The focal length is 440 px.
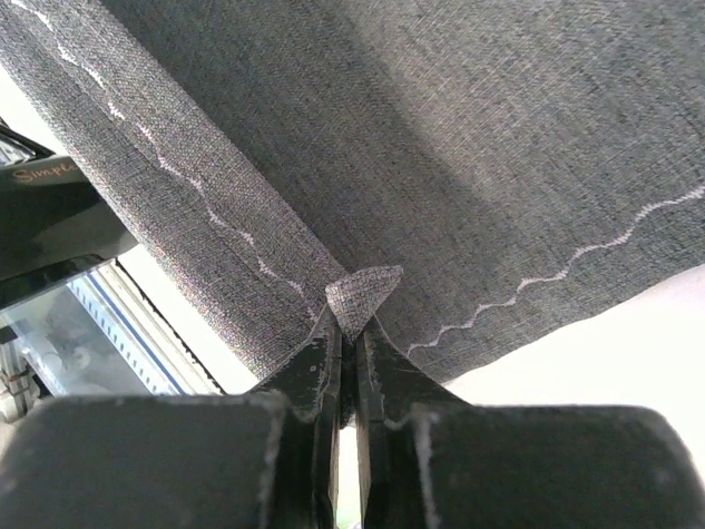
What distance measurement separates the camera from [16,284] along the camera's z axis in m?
0.247

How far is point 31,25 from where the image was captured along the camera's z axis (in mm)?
146

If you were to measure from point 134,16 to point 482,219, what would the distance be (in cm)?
21.3

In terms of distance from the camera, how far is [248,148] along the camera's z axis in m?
0.220

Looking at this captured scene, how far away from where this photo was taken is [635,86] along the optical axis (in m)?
0.119

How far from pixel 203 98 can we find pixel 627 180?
197 mm

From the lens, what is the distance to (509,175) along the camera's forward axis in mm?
149

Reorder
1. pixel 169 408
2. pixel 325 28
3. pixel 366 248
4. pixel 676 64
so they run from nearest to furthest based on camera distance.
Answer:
1. pixel 169 408
2. pixel 676 64
3. pixel 325 28
4. pixel 366 248

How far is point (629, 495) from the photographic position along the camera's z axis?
0.030m

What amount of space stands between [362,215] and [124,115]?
9.9cm

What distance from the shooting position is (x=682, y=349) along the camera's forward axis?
0.139 meters

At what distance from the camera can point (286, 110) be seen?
0.643 feet

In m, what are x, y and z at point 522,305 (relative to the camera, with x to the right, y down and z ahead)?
(0.066, 0.016, 0.167)

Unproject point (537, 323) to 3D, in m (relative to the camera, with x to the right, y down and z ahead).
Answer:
(0.071, 0.023, 0.166)

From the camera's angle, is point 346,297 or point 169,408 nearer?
point 169,408

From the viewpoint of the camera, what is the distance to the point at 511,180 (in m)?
0.150

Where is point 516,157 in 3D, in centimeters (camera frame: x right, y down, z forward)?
(5.5, -3.6, 14.6)

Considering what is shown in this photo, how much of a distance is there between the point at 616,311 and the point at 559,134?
0.208 feet

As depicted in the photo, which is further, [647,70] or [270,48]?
[270,48]

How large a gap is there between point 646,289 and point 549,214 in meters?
0.038

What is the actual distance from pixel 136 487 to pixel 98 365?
595 mm

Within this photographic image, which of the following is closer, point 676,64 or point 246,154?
point 676,64

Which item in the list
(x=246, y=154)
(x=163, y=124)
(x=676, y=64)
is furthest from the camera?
(x=246, y=154)
